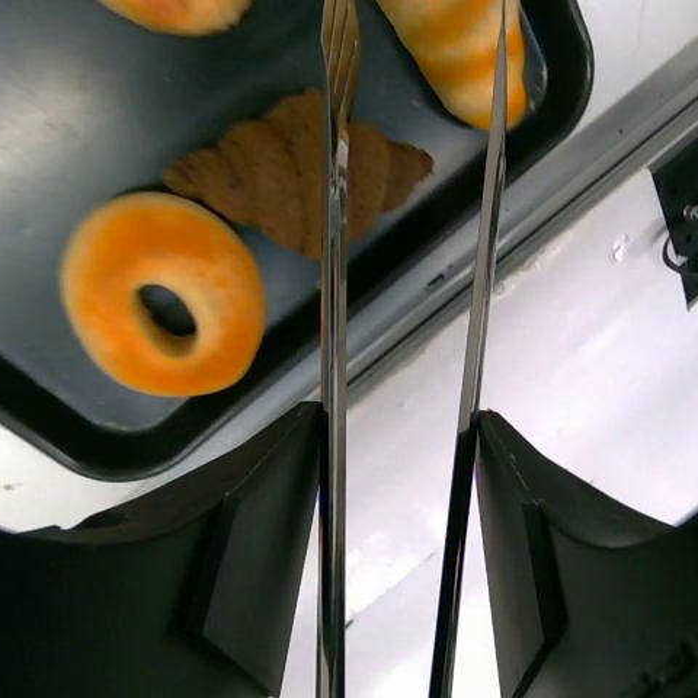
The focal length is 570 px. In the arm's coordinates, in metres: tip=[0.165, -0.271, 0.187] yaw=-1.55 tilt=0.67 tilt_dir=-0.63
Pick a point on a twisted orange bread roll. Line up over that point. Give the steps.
Twisted orange bread roll: at (450, 35)
Spot straight below the gripper: (267, 277)
Offset right in the picture: about 0.086 m
Offset up in the picture: about 0.112 m
Picture right, in the arm's axes = (cos(yaw), sin(yaw)) = (cos(-1.55), sin(-1.55)) = (0.021, -1.000)
Picture up, in the arm's axes = (-sin(yaw), cos(yaw)) = (1.000, 0.021)
Move = offset right * picture right + offset up * picture up = 0.086 * (0.021, -1.000) + 0.112 * (1.000, 0.021) = (0.114, -0.084) m
Target = tip + move = (0.165, -0.271) + (0.114, -0.084) = (0.279, -0.355) m
Length of the move = sqrt(0.114^2 + (-0.084)^2) = 0.142 m
Lined up already (within 0.02 m)? 0.142 >= 0.02, so no
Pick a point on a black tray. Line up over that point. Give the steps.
Black tray: at (77, 102)
Spot straight below the gripper: (267, 277)
Offset right in the picture: about -0.071 m
Offset up in the picture: about 0.083 m
Picture right, in the arm's axes = (cos(yaw), sin(yaw)) = (cos(-1.55), sin(-1.55)) = (0.021, -1.000)
Picture up, in the arm's axes = (-sin(yaw), cos(yaw)) = (1.000, 0.021)
Move = offset right * picture right + offset up * picture up = -0.071 * (0.021, -1.000) + 0.083 * (1.000, 0.021) = (0.082, 0.073) m
Target = tip + move = (0.165, -0.271) + (0.082, 0.073) = (0.247, -0.198) m
Length of the move = sqrt(0.082^2 + 0.073^2) = 0.110 m
Lined up already (within 0.02 m)? 0.110 >= 0.02, so no
